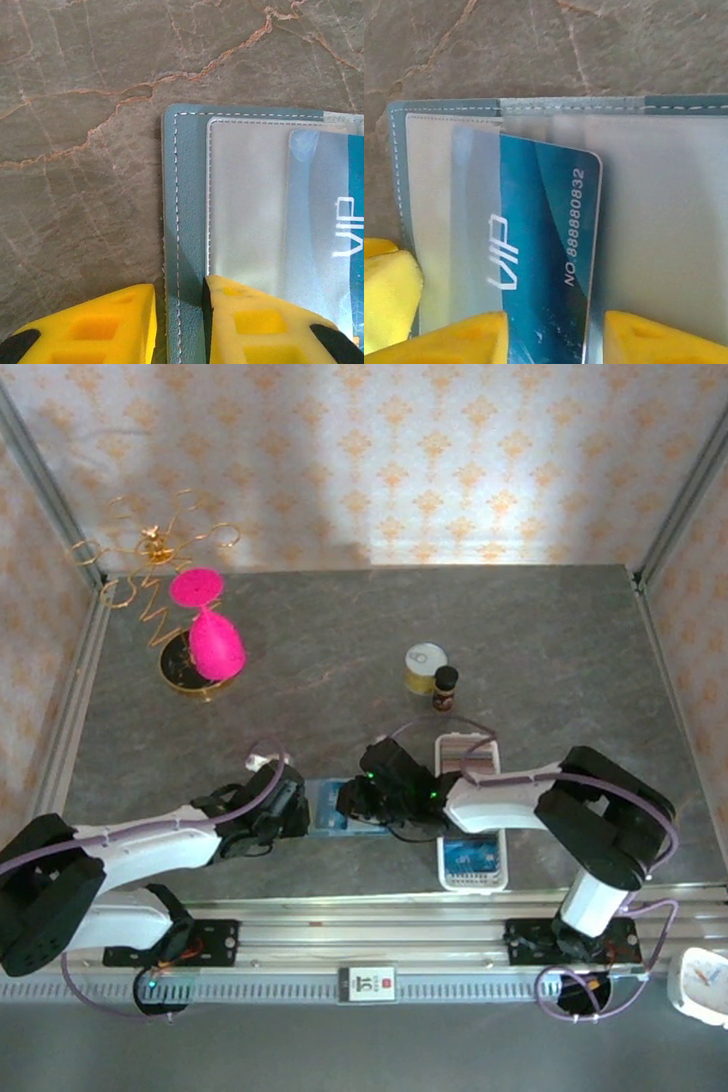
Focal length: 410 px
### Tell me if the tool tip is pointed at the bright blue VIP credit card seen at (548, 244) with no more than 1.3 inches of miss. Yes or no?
Yes.

